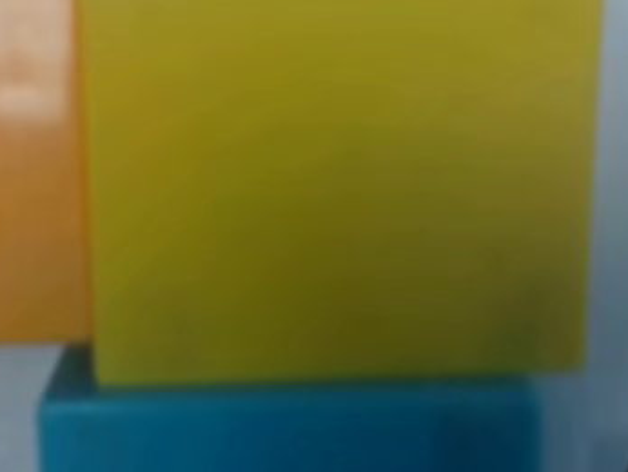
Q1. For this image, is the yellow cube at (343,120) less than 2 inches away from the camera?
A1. Nope

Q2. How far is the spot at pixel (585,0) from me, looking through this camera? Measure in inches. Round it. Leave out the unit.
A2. 4

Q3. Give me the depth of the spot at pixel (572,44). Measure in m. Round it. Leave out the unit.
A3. 0.09

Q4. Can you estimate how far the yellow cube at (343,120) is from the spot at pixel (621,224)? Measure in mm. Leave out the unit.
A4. 53

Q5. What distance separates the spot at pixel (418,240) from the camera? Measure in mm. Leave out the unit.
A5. 94

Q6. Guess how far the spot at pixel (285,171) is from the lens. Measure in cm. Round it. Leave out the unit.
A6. 9

